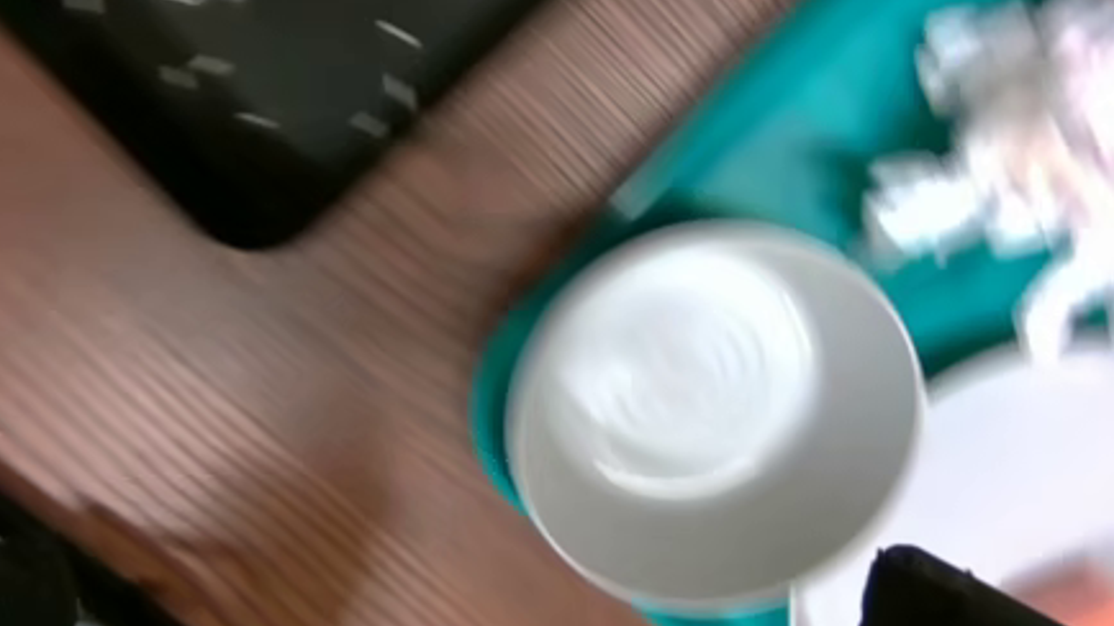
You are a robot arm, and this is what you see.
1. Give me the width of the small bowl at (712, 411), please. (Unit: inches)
4.8 inches
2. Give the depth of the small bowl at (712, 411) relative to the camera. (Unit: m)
0.281 metres
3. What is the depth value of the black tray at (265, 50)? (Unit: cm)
25.7 centimetres
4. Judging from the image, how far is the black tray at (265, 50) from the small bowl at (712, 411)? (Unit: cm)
18.7 centimetres
